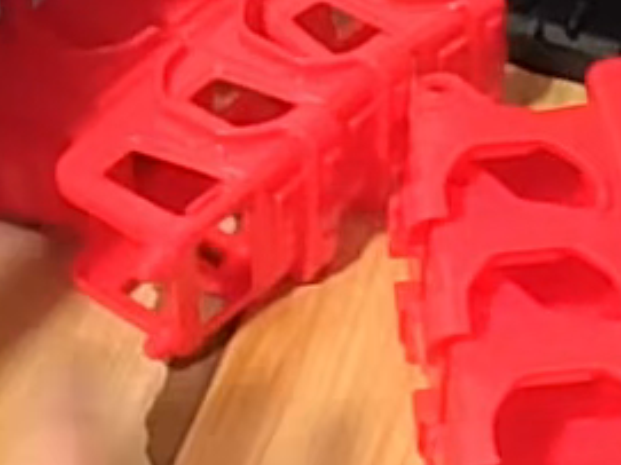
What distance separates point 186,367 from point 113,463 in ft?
0.16

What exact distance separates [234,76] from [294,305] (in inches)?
3.65

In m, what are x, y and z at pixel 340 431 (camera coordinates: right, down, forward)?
(0.011, 0.072, 0.464)

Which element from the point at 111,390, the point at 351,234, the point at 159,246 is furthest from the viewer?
the point at 351,234

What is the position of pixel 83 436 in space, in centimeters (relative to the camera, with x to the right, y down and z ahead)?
(-8.0, 7.2, 45.3)

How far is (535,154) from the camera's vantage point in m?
0.45

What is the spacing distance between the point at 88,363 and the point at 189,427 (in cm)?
4.6

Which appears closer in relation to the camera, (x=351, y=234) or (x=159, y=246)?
(x=159, y=246)

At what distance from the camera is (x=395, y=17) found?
509 millimetres

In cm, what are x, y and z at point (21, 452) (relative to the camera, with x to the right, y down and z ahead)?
(-10.0, 7.6, 44.7)

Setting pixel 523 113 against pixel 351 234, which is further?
pixel 351 234

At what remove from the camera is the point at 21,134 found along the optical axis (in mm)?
477

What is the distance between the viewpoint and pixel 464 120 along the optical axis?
47.7 cm

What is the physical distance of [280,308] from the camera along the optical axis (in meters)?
0.50

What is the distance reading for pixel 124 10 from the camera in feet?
1.63

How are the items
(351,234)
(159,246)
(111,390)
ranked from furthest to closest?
(351,234) → (111,390) → (159,246)

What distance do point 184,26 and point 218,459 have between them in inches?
6.48

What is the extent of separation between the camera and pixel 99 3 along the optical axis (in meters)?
0.50

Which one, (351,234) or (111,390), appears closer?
(111,390)

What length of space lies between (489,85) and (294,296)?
4.64 inches

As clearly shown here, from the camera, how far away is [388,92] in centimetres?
48.2

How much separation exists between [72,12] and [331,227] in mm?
129

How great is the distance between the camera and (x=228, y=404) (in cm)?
47.0
